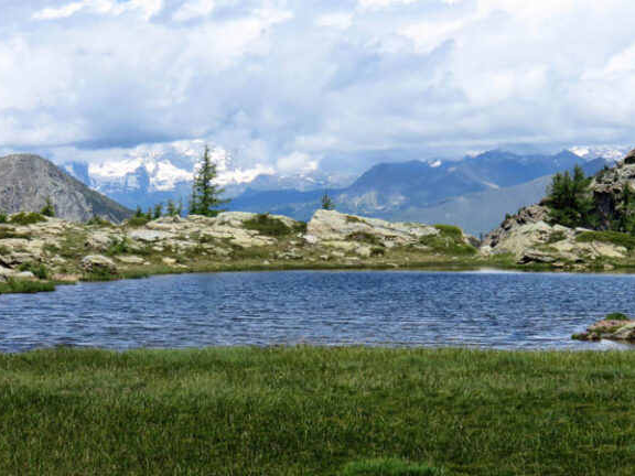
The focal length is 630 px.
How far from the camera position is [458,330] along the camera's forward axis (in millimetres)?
40962

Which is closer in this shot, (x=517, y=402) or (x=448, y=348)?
(x=517, y=402)

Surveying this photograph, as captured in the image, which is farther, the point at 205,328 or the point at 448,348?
the point at 205,328

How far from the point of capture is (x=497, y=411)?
1698cm

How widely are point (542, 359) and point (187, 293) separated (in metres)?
47.7

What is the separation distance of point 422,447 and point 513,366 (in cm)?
1139

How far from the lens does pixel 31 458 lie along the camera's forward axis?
13594mm

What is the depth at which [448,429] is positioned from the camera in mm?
15287

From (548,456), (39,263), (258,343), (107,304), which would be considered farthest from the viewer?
(39,263)

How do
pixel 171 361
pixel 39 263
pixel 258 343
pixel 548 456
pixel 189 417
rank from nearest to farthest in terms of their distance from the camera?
pixel 548 456 → pixel 189 417 → pixel 171 361 → pixel 258 343 → pixel 39 263

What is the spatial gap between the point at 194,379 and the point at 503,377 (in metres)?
10.8

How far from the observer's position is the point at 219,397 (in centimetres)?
1911

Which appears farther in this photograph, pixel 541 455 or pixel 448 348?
pixel 448 348

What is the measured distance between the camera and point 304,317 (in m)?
48.5

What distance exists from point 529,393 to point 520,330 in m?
22.6

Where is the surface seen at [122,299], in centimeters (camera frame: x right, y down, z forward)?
(-1838, 581, 6088)

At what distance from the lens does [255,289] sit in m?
73.5

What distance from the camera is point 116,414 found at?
57.0 feet

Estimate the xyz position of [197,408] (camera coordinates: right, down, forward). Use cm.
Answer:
(-337, 482, 1805)

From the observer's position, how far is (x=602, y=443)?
45.3 feet

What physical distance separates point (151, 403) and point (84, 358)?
11146 millimetres

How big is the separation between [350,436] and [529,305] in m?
42.5

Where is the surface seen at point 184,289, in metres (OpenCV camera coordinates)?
(-15.00, 5.83, 72.41)
